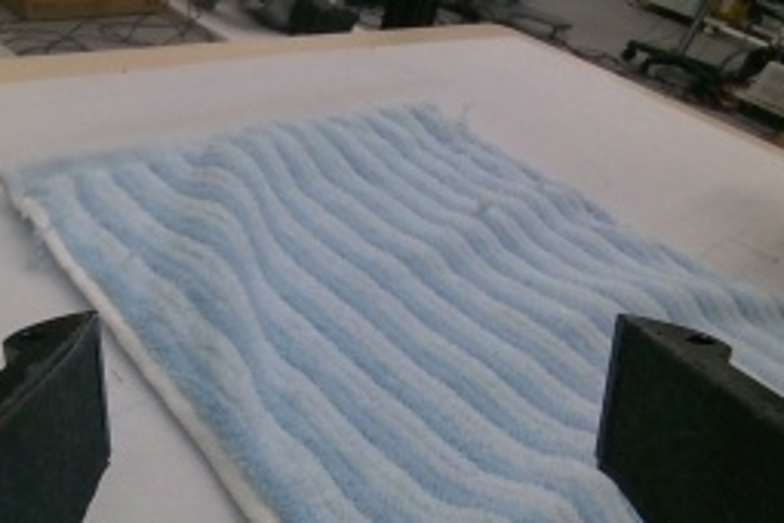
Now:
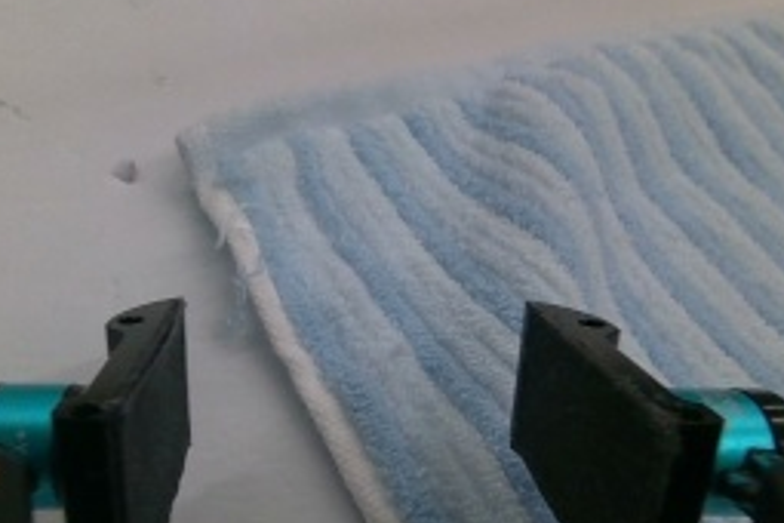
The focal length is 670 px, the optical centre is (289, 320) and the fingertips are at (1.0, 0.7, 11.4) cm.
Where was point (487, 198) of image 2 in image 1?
[198, 196]
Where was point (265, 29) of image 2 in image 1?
[56, 122]
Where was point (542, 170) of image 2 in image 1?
[234, 182]
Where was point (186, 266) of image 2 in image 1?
[7, 237]
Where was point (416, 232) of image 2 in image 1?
[151, 214]
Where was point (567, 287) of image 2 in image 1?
[245, 234]
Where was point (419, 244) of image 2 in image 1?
[153, 219]
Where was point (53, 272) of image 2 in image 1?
out of view
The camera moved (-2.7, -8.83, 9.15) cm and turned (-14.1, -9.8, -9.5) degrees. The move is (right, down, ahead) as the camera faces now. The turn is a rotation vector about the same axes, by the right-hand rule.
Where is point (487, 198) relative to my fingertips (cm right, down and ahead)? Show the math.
Same point in image 1: (198, 196)
Lens distortion: small
With the camera's turn undone = (198, 196) rotated by (14.1, 9.8, 9.5) degrees = (348, 10)
Shift in y = 10 - 198 = -188 px
Pixels from centre = 10 - 320 = -310 px
Depth = (focal length × move down - pixels from centre × move ahead) / shift = (670 × (-8.83) - (-310) × 9.15) / (-188) = (-5916.1 - (-2836.5)) / (-188) = -3079.6 / (-188) = 16.4 cm
Right of the camera = (x - centre x) × depth / focal length = (487 - 289) × 16.4 / 670 = 4.8 cm
Down from the camera = (y - centre y) × depth / focal length = (198 - 320) × 16.4 / 670 = -3.0 cm
From the fingertips = (right, down, depth) - fingertips = (4.8, -3.0, 16.4) - (1.0, 0.7, 11.4) = (3.8, -3.7, 5.0) cm
Is that point where the fingertips would close? no
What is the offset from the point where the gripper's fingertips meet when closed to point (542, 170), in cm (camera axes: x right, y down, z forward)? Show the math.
Same point in image 1: (234, 182)
Lens distortion: small
With the camera's turn undone = (234, 182) rotated by (14.1, 9.8, 9.5) degrees = (390, -2)
Shift in y = -2 - 170 = -172 px
Pixels from centre = -2 - 320 = -322 px
Depth = (focal length × move down - pixels from centre × move ahead) / shift = (670 × (-8.83) - (-322) × 9.15) / (-172) = (-5916.1 - (-2946.3)) / (-172) = -2969.8 / (-172) = 17.3 cm
Right of the camera = (x - centre x) × depth / focal length = (542 - 289) × 17.3 / 670 = 6.5 cm
Down from the camera = (y - centre y) × depth / focal length = (170 - 320) × 17.3 / 670 = -3.9 cm
From the fingertips = (right, down, depth) - fingertips = (6.5, -3.9, 17.3) - (1.0, 0.7, 11.4) = (5.5, -4.6, 5.9) cm
Is that point where the fingertips would close? no
